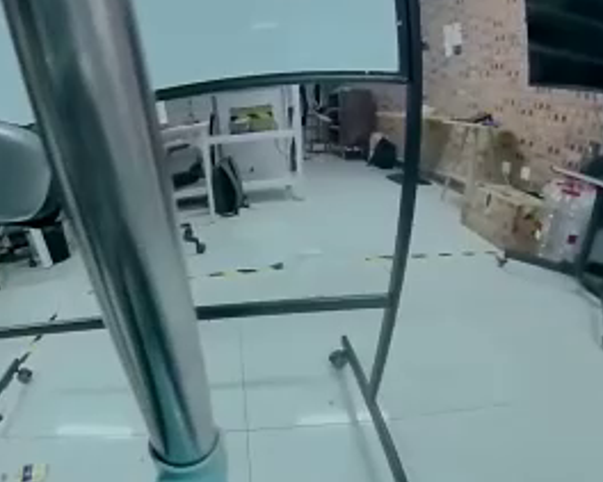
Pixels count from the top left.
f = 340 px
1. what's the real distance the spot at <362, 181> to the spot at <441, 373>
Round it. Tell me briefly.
Approximately 3.0 m.
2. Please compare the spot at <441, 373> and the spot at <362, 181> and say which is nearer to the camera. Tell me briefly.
The spot at <441, 373> is closest.
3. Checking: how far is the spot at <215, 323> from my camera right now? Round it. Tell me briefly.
I'd say 1.3 m.
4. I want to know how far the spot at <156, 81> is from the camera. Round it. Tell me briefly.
It's roughly 0.6 m from the lens.
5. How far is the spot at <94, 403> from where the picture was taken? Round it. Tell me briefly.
Depth: 0.9 m.
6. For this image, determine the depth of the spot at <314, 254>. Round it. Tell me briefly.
2.0 m.
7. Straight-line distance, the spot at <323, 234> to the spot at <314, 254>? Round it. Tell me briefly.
Around 0.3 m, point to point.
